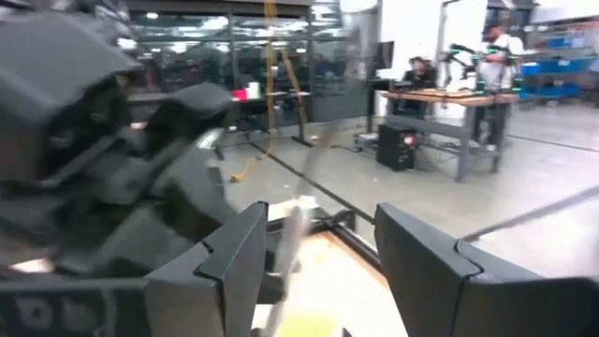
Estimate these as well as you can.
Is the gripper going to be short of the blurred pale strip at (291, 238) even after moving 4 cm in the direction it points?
No.
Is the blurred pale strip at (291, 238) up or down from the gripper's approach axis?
Down.
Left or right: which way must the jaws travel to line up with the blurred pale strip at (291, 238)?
Left.
